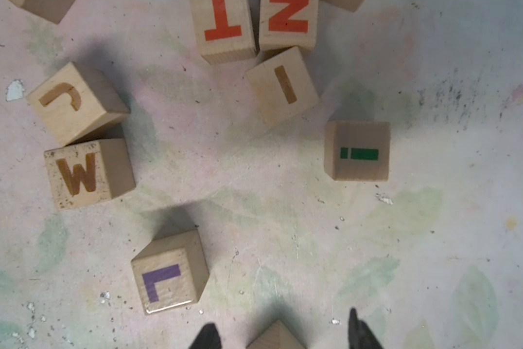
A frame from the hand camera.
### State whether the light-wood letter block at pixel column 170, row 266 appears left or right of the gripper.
Left.

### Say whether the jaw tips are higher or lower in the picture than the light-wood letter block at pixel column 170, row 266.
Lower.

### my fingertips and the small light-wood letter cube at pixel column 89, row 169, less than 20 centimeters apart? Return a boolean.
True

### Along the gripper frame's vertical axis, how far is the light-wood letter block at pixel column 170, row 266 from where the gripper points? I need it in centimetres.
Down by 4.3 centimeters.

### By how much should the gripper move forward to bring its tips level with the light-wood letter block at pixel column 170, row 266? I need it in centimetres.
Around 6.6 centimeters.

